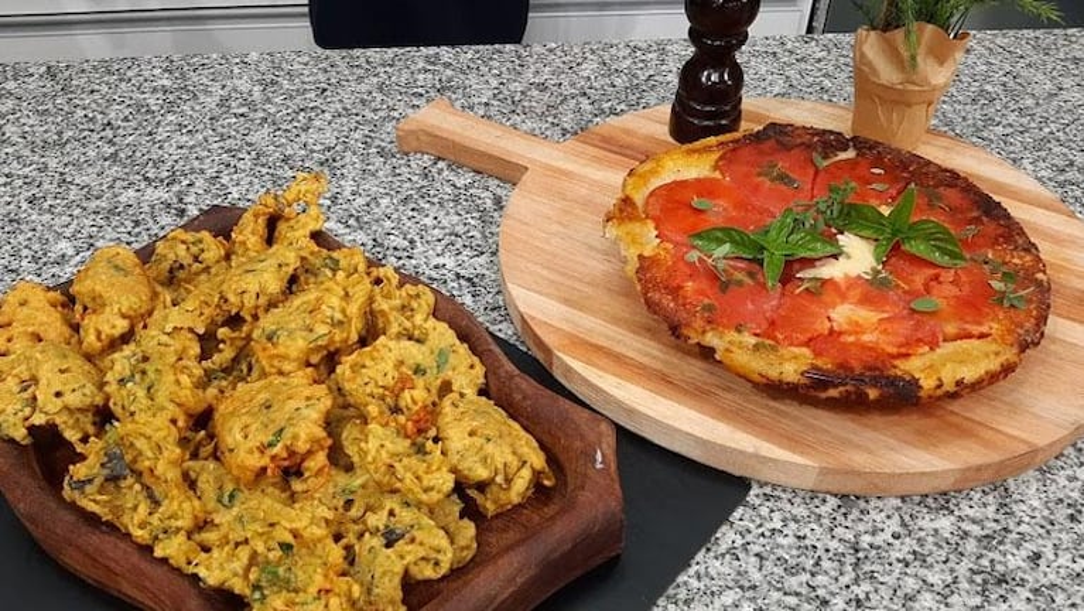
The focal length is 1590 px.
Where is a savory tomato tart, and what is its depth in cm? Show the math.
Position in the image: (831, 263)
Edge pixels: (611, 208), (1047, 314)
Apparent size = √((1047 - 611)² + (314 - 208)²) = 449 px
Actual size ≈ 27.3 cm
Depth = focal length × actual size / apparent size = 1590 × 27.3 / 449 = 96.7 cm
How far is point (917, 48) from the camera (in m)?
1.080
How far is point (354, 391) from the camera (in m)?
0.853
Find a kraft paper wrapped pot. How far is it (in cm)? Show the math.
Position in the image: (902, 82)
Edge pixels: (868, 136), (934, 26)
Apparent size = √((934 - 868)² + (136 - 26)²) = 128 px
Actual size ≈ 9.0 cm
Depth = focal length × actual size / apparent size = 1590 × 9.0 / 128 = 111.8 cm
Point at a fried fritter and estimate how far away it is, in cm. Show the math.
Position in the image: (274, 430)
Edge pixels: (211, 427), (327, 433)
Apparent size = √((327 - 211)² + (433 - 427)²) = 116 px
Actual size ≈ 6.0 cm
Depth = focal length × actual size / apparent size = 1590 × 6.0 / 116 = 82.2 cm
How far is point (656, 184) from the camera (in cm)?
104.4
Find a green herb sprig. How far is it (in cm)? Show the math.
Position in the image: (768, 243)
Edge pixels: (690, 241), (838, 245)
Apparent size = √((838 - 690)² + (245 - 241)²) = 148 px
Actual size ≈ 9.0 cm
Depth = focal length × actual size / apparent size = 1590 × 9.0 / 148 = 96.7 cm
